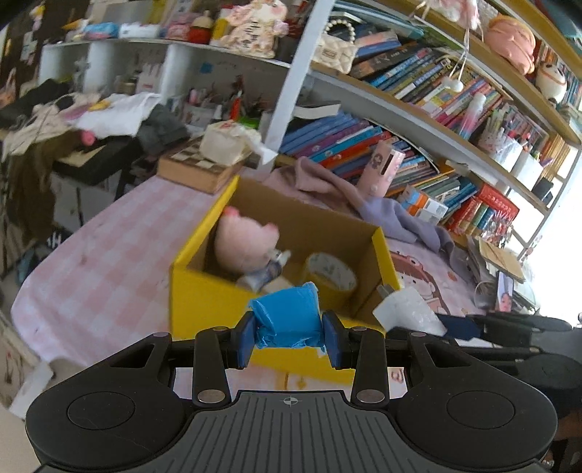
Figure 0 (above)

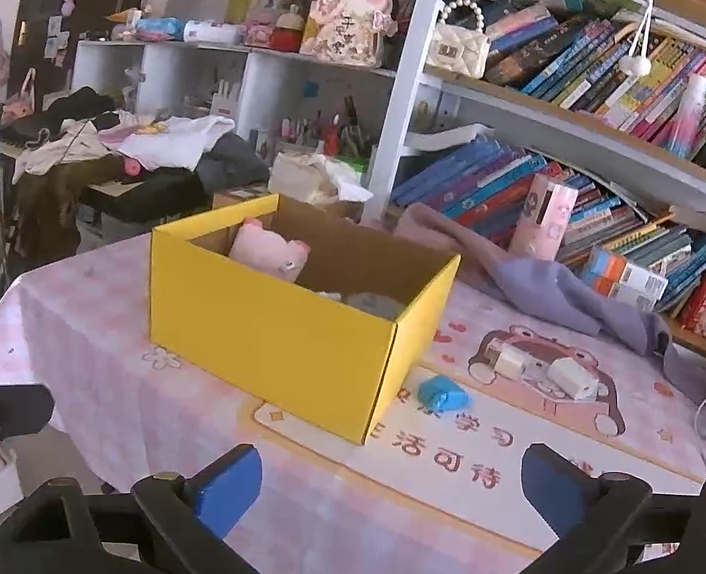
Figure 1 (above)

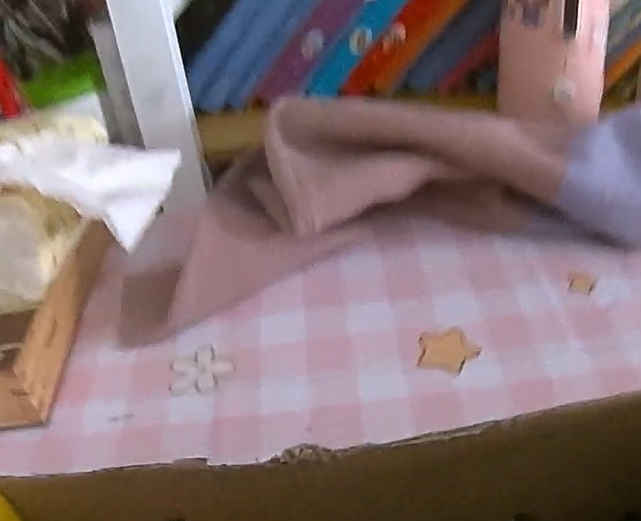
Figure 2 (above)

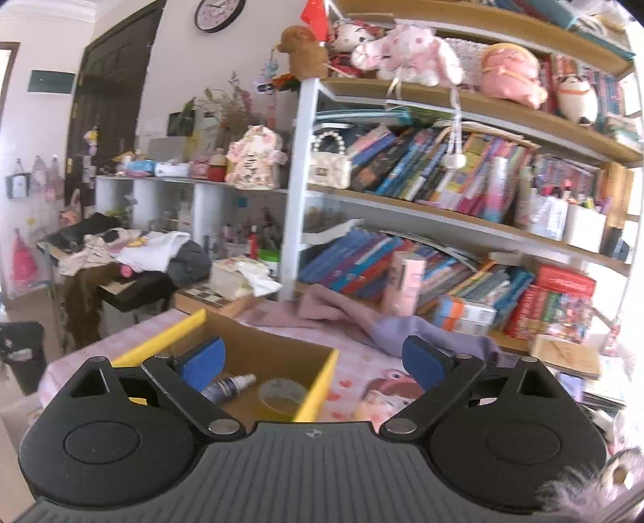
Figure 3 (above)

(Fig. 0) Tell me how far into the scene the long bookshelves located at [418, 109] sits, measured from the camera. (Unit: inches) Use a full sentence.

The depth at the long bookshelves located at [418, 109] is 23.9 inches.

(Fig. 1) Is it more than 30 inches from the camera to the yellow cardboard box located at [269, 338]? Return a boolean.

False

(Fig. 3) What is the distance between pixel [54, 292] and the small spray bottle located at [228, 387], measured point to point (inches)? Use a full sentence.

From pixel [54, 292] to the small spray bottle located at [228, 387] it is 42.1 inches.

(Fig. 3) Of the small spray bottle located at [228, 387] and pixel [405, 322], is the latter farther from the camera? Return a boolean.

True

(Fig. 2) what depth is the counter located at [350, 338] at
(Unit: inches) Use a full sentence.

The counter located at [350, 338] lies at roughly 14.6 inches from the camera.

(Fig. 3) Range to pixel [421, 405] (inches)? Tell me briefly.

Measured from the camera, pixel [421, 405] is 2.4 inches away.

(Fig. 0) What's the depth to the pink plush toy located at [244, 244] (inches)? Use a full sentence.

From the lens, the pink plush toy located at [244, 244] is about 12.9 inches away.

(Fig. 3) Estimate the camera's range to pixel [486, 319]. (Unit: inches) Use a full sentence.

The estimated depth of pixel [486, 319] from the camera is 25.9 inches.

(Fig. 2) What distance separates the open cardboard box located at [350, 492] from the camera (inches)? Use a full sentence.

The range from the camera to the open cardboard box located at [350, 492] is 7.0 inches.

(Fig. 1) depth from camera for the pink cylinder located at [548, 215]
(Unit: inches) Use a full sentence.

Along the camera's viewing axis, the pink cylinder located at [548, 215] is 29.9 inches out.

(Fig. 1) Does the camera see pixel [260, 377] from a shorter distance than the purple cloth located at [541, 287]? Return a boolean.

True

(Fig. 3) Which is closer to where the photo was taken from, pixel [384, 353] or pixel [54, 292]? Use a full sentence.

From the camera's viewpoint, the closer of pixel [384, 353] and pixel [54, 292] is pixel [384, 353].

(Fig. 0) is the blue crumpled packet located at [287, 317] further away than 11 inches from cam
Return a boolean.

False

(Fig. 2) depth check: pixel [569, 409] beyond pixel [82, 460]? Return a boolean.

False

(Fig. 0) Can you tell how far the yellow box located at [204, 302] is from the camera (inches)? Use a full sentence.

The camera is separated from the yellow box located at [204, 302] by 9.1 inches.

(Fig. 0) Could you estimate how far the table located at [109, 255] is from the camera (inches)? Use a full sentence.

From where the picture was taken, the table located at [109, 255] is about 13.0 inches away.

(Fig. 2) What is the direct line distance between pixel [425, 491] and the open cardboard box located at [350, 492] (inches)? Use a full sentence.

Pixel [425, 491] and the open cardboard box located at [350, 492] sit about 0.9 inches from each other.

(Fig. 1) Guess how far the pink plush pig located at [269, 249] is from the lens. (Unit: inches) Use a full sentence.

In camera coordinates, the pink plush pig located at [269, 249] has a depth of 20.0 inches.

